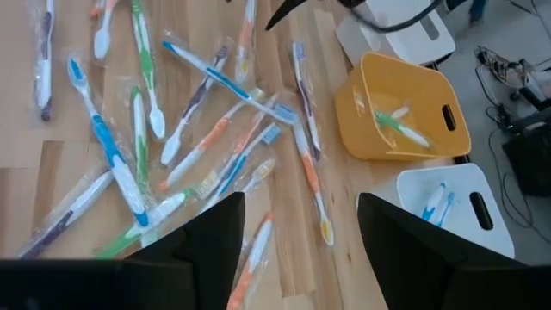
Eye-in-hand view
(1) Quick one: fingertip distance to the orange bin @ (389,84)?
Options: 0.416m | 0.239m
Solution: 0.416m
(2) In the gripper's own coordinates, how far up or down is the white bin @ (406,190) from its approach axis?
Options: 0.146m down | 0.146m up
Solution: 0.146m down
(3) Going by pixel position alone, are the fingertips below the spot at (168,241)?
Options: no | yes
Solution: no
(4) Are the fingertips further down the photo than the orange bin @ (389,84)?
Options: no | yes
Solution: yes
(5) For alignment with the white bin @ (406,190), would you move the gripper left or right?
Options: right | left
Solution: right
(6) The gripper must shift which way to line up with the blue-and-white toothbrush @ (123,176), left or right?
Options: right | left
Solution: left
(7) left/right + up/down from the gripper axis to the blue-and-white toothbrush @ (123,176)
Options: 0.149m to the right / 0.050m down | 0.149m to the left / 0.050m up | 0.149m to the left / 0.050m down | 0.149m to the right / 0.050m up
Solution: 0.149m to the left / 0.050m down
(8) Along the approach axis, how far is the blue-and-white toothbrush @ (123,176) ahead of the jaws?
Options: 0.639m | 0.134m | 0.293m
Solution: 0.134m
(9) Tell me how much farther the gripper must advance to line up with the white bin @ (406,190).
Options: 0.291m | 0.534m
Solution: 0.291m
